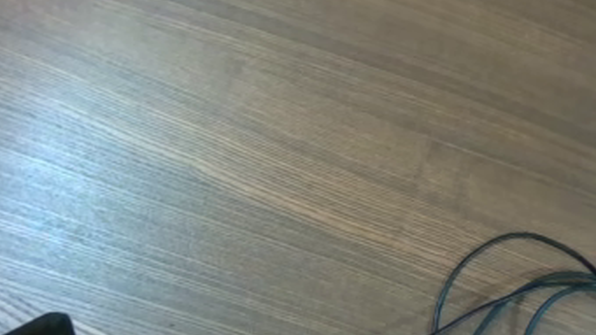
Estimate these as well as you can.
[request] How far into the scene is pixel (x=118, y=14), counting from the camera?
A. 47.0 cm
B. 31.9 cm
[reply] A. 47.0 cm
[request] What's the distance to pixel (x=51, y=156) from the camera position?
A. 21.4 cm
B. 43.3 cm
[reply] B. 43.3 cm
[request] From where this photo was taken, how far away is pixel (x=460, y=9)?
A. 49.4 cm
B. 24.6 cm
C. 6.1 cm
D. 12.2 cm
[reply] A. 49.4 cm
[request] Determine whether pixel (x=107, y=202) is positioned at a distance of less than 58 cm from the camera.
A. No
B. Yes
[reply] B. Yes
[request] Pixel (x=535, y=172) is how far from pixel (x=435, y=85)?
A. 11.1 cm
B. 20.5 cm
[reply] A. 11.1 cm
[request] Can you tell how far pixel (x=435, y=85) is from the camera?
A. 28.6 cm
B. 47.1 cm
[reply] B. 47.1 cm
